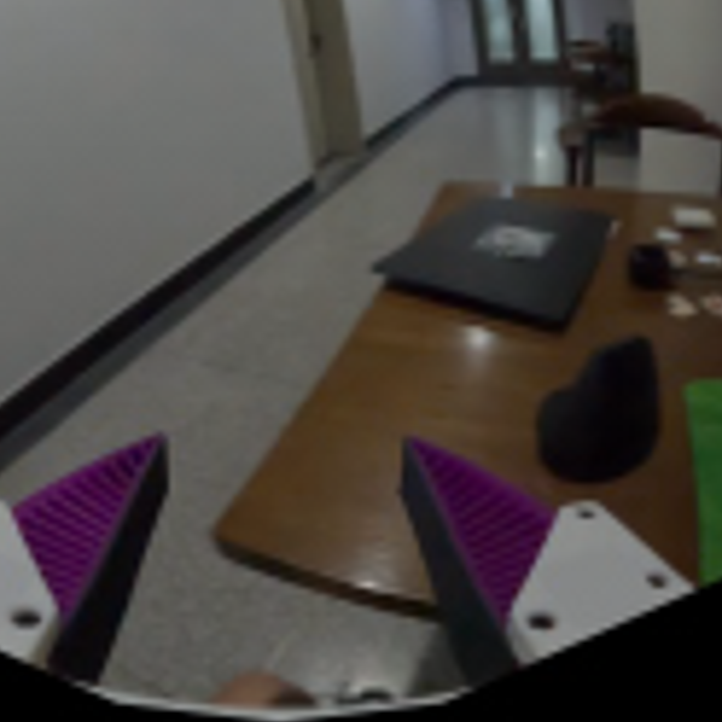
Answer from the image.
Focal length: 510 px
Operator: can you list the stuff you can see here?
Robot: a wooden table, a flat black laptop-like thing, a dark rounded object, something green, small pale bits, chairs, a wall and a gripper.
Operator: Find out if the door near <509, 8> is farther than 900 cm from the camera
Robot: no
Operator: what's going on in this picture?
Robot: a gripper with purple ridged fingers is held open near a brown wooden table with a few dark objects on it, in a hallway-like room with a speckled grey floor.
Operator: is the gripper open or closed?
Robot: open, with nothing held
